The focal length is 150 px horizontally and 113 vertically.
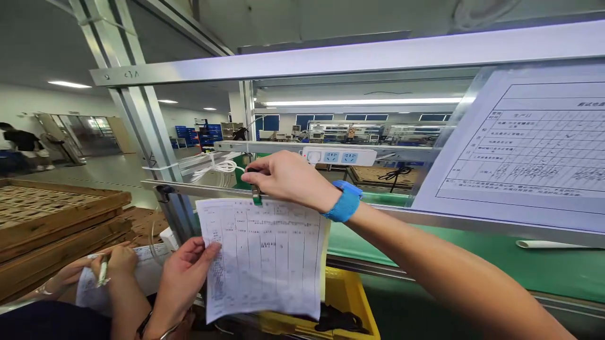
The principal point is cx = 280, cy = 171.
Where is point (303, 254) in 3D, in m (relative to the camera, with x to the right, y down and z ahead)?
(0.041, 0.197, 0.265)

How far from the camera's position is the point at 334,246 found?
325mm

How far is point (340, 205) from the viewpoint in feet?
0.451

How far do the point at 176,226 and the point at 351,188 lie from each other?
41.7 centimetres

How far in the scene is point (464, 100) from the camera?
0.460ft

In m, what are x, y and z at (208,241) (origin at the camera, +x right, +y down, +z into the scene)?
(-0.129, 0.164, 0.264)

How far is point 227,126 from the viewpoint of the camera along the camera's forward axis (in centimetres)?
448.9

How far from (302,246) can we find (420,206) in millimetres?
197

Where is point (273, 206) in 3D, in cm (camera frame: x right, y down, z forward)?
(-1.2, 7.6, 24.1)

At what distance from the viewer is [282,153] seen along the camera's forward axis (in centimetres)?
17.7

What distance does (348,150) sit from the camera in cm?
35.8

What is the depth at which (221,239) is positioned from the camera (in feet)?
0.880

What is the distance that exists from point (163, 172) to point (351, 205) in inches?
13.27

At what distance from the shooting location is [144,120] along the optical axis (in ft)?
0.786

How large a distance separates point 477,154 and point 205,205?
36.4 centimetres

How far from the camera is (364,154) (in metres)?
0.344
